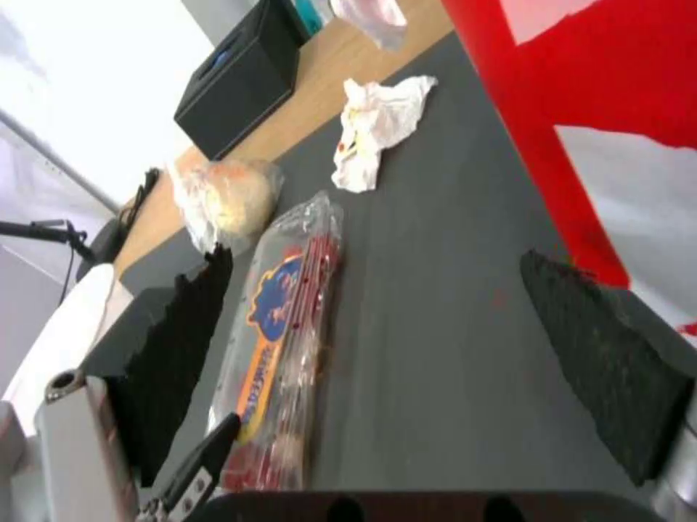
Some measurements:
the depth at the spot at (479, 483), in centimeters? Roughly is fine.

19 centimeters

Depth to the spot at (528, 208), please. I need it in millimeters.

250 millimeters

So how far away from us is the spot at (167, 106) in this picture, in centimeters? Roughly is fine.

80 centimeters

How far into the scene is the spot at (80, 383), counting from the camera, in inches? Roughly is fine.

3 inches

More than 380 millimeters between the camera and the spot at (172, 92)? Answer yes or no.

yes

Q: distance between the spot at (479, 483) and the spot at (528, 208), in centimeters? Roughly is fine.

14 centimeters

